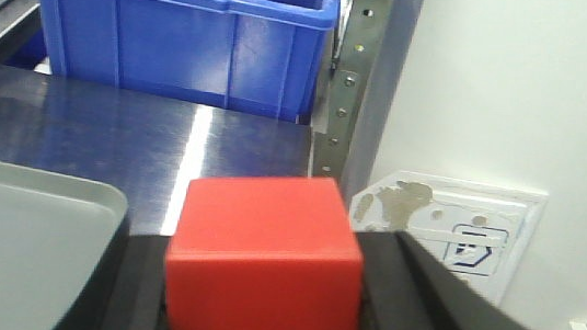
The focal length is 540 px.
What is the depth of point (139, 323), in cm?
8.5
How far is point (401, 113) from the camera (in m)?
0.840
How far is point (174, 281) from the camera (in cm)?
8.7
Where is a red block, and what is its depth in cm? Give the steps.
Pixel: (264, 261)
Edge pixels: (167, 291), (359, 291)
Apparent span = 359 - 167 = 192 px
Actual span ≈ 3.2 cm
Distance = focal length * actual span / apparent span = 540 * 3.2 / 192 = 9.0 cm
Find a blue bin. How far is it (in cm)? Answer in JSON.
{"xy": [228, 34], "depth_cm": 60.1}
